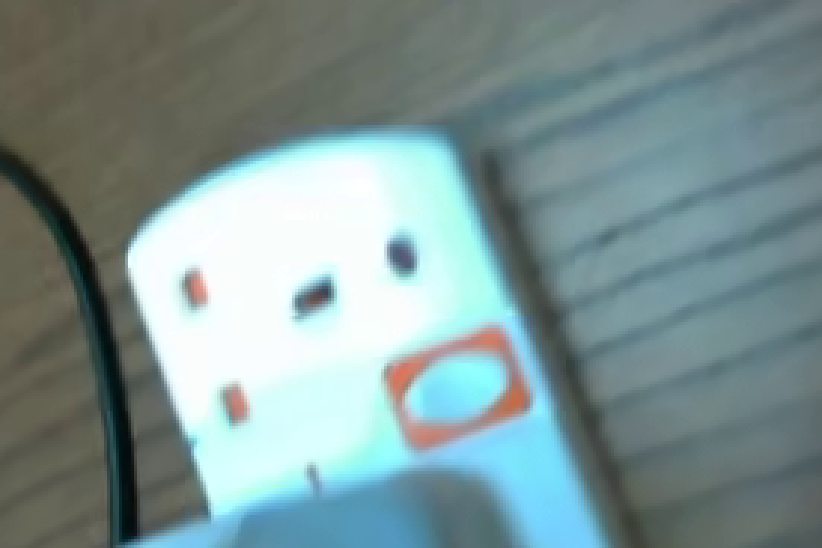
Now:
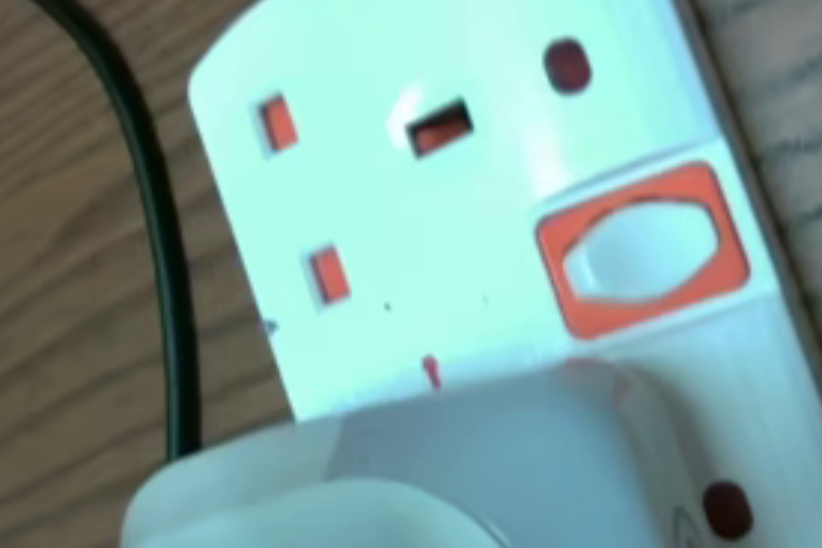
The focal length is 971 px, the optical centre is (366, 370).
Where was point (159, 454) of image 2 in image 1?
[103, 539]
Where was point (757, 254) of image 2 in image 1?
[536, 389]
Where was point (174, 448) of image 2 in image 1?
[117, 534]
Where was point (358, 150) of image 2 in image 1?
[256, 311]
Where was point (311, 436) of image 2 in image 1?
[222, 525]
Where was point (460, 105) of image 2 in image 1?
[328, 281]
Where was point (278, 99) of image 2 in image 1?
[196, 272]
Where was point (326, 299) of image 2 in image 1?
[233, 421]
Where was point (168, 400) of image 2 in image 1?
[111, 494]
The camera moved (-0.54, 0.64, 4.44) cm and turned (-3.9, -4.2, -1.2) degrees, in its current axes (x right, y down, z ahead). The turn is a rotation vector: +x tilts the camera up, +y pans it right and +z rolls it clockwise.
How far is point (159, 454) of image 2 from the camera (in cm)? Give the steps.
Match in image 1: (103, 539)
Lens distortion: small
Without the rotation = (103, 539) rotated by (3.9, 4.2, 1.2) degrees = (177, 465)
Disparity in x = 177 - 159 = 18 px
Pixels from centre = 177 - 366 = -189 px
Depth = (focal length * move right - pixels from centre * move ahead) / disparity = (971 * (-0.54) - (-189) * 4.44) / 18 = (-524.34 - (-839.16)) / 18 = 314.82 / 18 = 17.5 cm
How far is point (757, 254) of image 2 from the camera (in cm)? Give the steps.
Match in image 1: (536, 389)
Lens distortion: small
Without the rotation = (536, 389) rotated by (3.9, 4.2, 1.2) degrees = (611, 327)
Disparity in x = 611 - 757 = -146 px
Pixels from centre = 611 - 366 = 245 px
Depth = (focal length * move right - pixels from centre * move ahead) / disparity = (971 * (-0.54) - 245 * 4.44) / (-146) = (-524.34 - 1087.8) / (-146) = -1612.14 / (-146) = 11.0 cm
